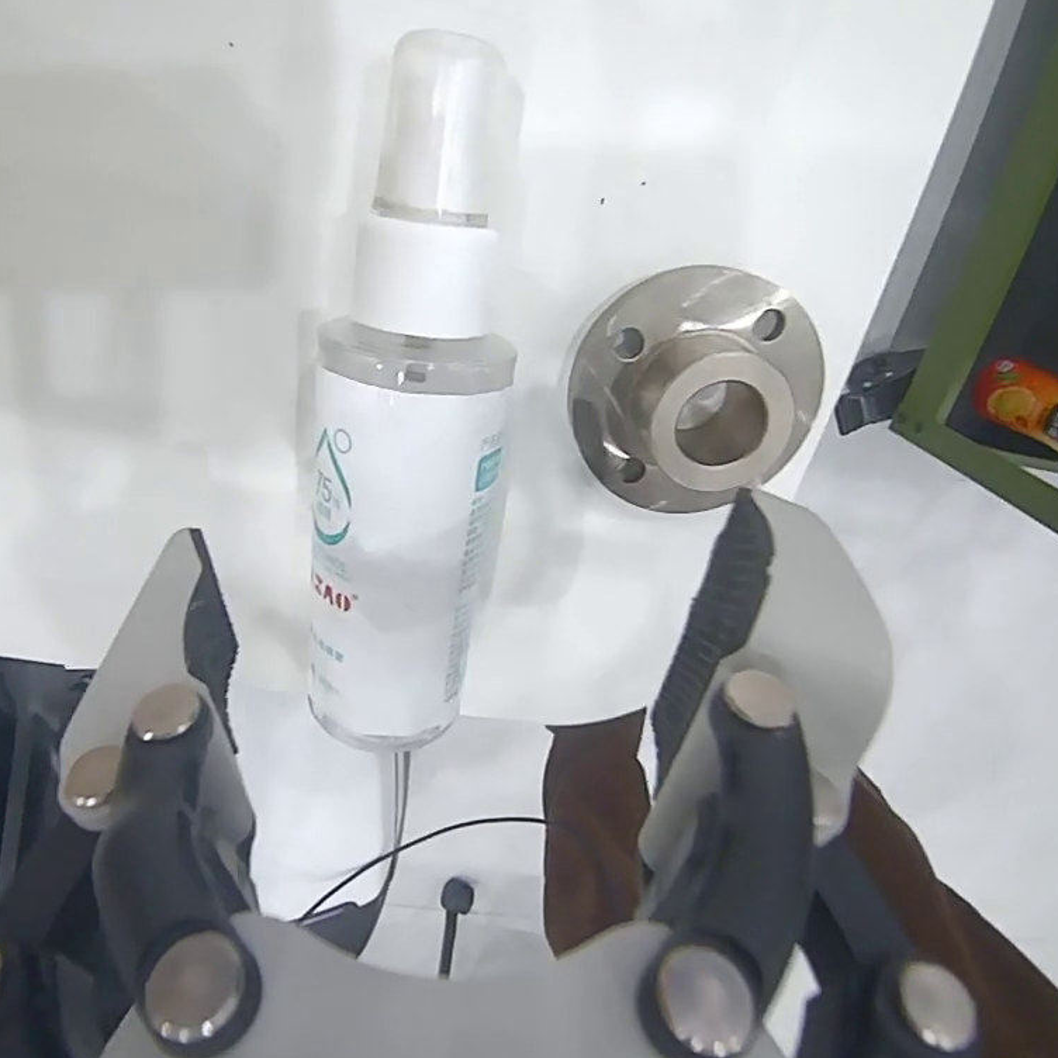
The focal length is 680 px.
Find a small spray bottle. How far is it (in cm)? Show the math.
Location: (412, 379)
Endpoints: (317, 386), (507, 394)
Span in pixels = sqrt((507 - 317)**2 + (394 - 386)**2) = 190 px
True span ~ 3.5 cm
Distance = focal length * true span / span in pixels = 680 * 3.5 / 190 = 12.5 cm
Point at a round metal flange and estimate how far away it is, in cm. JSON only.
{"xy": [694, 384], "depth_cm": 13.0}
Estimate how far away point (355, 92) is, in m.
0.127
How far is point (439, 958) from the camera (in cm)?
119.1
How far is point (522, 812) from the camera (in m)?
1.075
